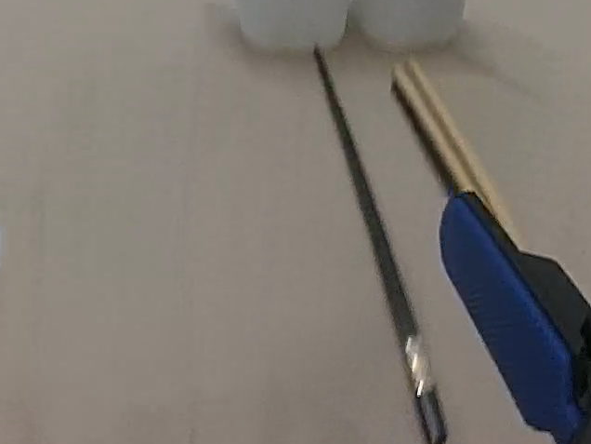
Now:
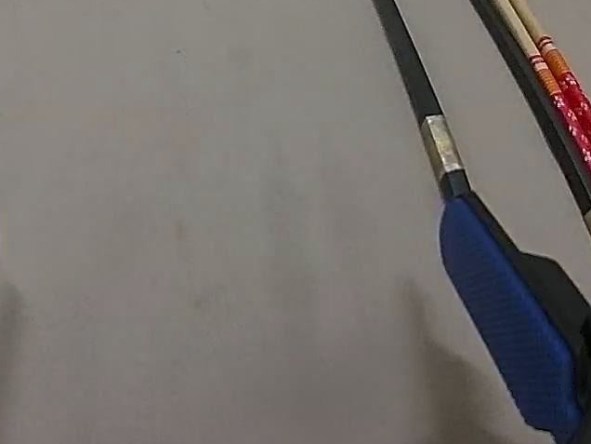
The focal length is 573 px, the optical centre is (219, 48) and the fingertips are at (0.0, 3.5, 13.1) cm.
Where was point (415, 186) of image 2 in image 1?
[393, 396]
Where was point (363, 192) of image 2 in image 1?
[348, 404]
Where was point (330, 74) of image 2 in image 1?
[325, 301]
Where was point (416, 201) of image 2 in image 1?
[393, 408]
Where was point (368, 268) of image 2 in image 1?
out of view
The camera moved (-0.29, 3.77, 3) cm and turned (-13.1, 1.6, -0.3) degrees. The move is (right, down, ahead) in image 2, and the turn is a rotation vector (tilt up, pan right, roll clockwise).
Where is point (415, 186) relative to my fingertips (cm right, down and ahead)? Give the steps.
Same point in image 1: (393, 396)
Lens distortion: too large to triangulate
Estimated depth: about 14.8 cm
Right of the camera: about 5.4 cm
Down from the camera: about 3.8 cm
Offset = (right, down, depth) - fingertips = (5.4, 3.8, 14.8) - (0.0, 3.5, 13.1) = (5.4, 0.3, 1.7) cm
Between the fingers? no
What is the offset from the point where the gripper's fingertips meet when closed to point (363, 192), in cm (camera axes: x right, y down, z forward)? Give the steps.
Same point in image 1: (348, 404)
Lens distortion: too large to triangulate
Estimated depth: about 14.8 cm
Right of the camera: about 3.9 cm
Down from the camera: about 3.9 cm
Offset = (right, down, depth) - fingertips = (3.9, 3.9, 14.8) - (0.0, 3.5, 13.1) = (3.9, 0.4, 1.7) cm
Between the fingers? no
